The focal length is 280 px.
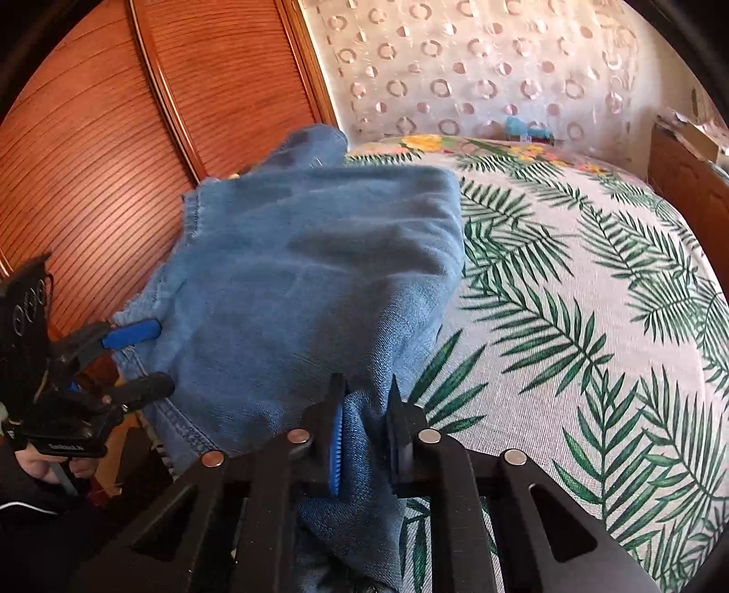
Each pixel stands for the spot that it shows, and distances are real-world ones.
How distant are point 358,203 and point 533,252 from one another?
0.126m

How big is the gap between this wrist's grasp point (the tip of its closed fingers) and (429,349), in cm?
3.5

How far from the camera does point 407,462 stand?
69 millimetres

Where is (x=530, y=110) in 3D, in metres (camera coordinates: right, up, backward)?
(1.063, 1.274, -1.212)

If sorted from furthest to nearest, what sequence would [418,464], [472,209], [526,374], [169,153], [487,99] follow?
[487,99] > [169,153] > [472,209] > [526,374] > [418,464]

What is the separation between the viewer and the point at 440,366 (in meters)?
0.127

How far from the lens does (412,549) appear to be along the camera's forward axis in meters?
0.075

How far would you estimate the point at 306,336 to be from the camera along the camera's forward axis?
0.136m

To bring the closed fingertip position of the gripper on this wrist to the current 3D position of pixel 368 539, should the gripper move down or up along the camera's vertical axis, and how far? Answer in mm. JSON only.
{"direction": "down", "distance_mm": 41}

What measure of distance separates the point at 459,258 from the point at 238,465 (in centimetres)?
14.3

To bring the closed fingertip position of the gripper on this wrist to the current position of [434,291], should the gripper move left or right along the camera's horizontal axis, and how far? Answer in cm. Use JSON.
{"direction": "right", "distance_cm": 3.2}

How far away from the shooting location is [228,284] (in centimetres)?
18.1

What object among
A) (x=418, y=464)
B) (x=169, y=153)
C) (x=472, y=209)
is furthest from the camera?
(x=169, y=153)

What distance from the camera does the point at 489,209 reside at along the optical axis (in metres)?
0.205

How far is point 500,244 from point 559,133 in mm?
1904

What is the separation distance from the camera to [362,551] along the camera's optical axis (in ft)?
0.231

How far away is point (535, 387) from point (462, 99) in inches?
78.45

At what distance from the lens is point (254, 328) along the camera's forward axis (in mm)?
150

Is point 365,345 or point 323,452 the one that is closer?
point 323,452

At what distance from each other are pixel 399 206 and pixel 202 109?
0.902m

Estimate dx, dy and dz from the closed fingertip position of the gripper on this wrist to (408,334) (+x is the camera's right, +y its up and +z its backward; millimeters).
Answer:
(18, 26, 12)

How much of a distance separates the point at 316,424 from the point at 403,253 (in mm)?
98

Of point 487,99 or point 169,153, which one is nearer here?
point 169,153

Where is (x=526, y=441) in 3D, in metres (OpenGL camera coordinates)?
(0.066, -0.053, -0.091)

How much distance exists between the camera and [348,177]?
0.700ft

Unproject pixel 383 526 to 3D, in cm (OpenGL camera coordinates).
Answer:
(0.7, -7.3, -7.5)

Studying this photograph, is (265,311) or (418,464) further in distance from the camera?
(265,311)
